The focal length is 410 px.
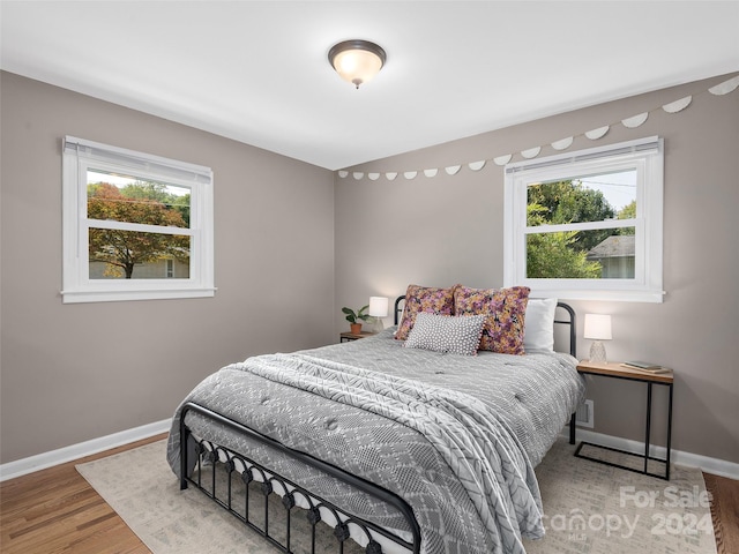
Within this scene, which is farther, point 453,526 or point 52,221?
point 52,221

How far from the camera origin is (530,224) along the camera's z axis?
11.2 feet

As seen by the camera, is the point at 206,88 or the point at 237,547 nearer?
the point at 237,547

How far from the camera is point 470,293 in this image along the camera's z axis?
10.4 feet

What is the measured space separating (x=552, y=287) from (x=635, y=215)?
2.54 ft

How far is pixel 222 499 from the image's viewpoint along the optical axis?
2266 mm

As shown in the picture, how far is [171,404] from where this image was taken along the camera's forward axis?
3.32m

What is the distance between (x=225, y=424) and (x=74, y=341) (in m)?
1.58

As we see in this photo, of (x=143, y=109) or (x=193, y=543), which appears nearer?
(x=193, y=543)

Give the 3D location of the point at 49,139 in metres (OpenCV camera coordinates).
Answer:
(-2.12, -0.91, 2.69)

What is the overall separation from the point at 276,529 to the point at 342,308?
2.59m

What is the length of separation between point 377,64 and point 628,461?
3.03 m

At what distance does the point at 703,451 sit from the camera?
8.68ft

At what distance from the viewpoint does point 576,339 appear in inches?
122

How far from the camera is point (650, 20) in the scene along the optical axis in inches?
80.5

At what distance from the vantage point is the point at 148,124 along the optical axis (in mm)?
3164

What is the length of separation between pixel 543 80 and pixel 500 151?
84 centimetres

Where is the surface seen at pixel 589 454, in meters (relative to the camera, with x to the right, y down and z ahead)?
(1.54, 1.24, 2.85)

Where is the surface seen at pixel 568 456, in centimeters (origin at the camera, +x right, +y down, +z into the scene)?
(137, 124, 280)

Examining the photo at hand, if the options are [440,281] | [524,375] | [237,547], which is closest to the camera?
[237,547]

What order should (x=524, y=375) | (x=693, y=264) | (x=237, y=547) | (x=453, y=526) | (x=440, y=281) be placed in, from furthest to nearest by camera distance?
(x=440, y=281) → (x=693, y=264) → (x=524, y=375) → (x=237, y=547) → (x=453, y=526)

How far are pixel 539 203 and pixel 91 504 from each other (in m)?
3.66

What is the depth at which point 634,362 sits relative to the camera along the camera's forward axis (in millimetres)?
2795
